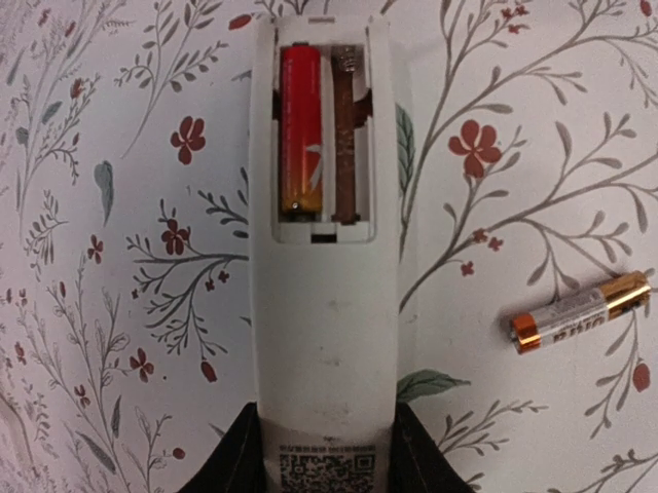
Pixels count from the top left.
If this photo were turned upside down, would the QR code label at (x=306, y=472) show up to the left or right of the gold battery at (x=586, y=310)? right
With pixel columns counted from the left edge, is the gold battery at (x=586, y=310)'s column minus the centre column negative or positive? positive
